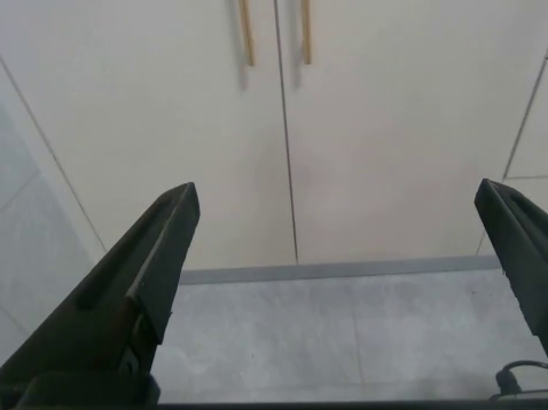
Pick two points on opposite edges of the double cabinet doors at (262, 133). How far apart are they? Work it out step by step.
True size ≈ 78.3 cm
Edges: (42, 133), (517, 133)
Apparent size = 517 − 42 = 475 px
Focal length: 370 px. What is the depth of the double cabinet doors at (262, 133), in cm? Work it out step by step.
Distance from the camera = focal length × true size ÷ apparent size = 370 × 78.3 ÷ 475 = 61.0 cm
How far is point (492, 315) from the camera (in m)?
0.835
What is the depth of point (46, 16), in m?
0.486
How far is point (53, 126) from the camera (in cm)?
58.9
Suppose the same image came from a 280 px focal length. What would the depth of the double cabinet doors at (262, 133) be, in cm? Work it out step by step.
Distance from the camera = focal length × true size ÷ apparent size = 280 × 78.3 ÷ 475 = 46.2 cm
